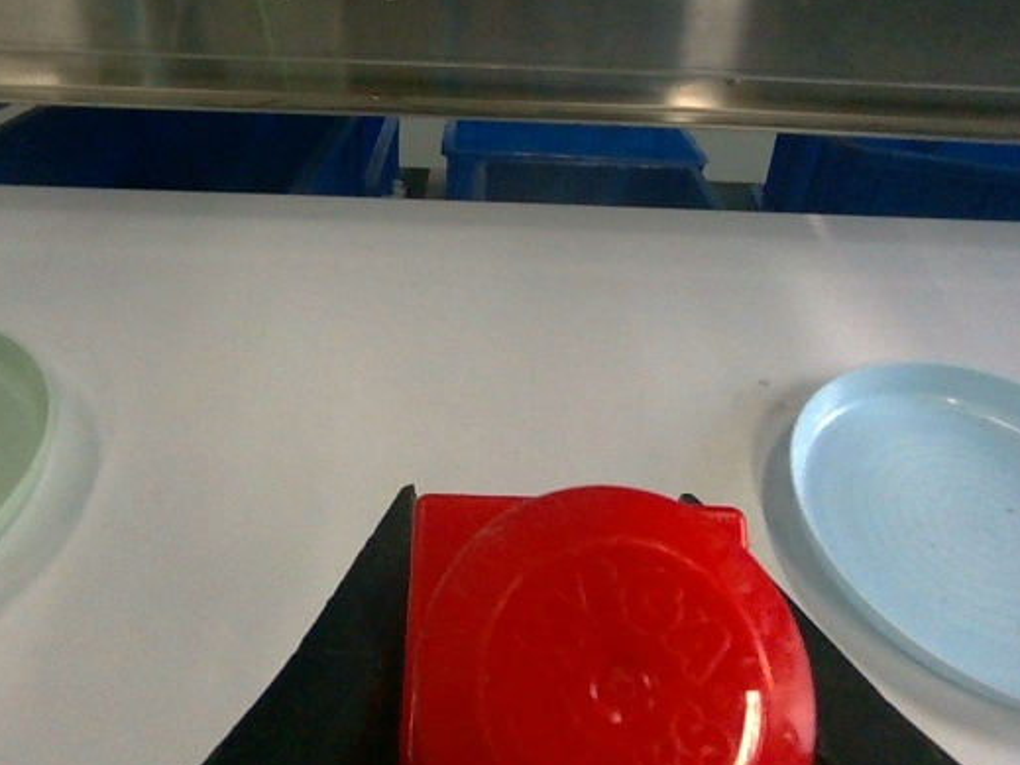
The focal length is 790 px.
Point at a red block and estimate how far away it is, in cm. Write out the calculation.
Location: (600, 655)
Edges: (405, 639), (802, 639)
Span in the image = 802 - 405 = 397 px
Real span ≈ 3.2 cm
Distance from the camera = focal length · real span / span in the image = 790 · 3.2 / 397 = 6.4 cm
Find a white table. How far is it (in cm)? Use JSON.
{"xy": [421, 321], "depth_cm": 45.9}
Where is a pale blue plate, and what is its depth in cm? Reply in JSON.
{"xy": [952, 516], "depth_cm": 35.7}
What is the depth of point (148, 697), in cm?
29.0
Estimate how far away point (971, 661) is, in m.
0.304
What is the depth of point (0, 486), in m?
0.352
